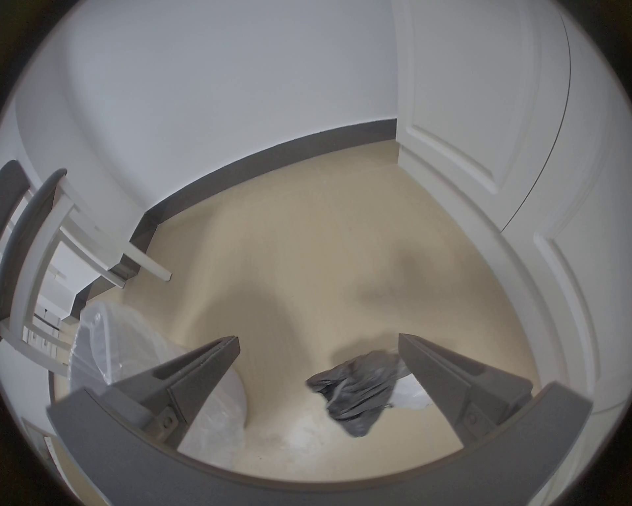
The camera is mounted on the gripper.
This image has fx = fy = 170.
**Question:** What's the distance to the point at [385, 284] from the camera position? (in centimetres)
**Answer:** Somewhere near 30.8 centimetres.

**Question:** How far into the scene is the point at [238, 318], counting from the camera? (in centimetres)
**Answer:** Close to 32.6 centimetres.

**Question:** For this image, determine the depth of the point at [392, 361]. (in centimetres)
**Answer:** It's 17.5 centimetres away.

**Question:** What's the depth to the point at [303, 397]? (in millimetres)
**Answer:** That's 227 millimetres.

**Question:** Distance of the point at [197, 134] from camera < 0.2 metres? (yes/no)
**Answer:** No.

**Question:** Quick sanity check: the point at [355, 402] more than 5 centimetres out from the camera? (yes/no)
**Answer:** Yes.

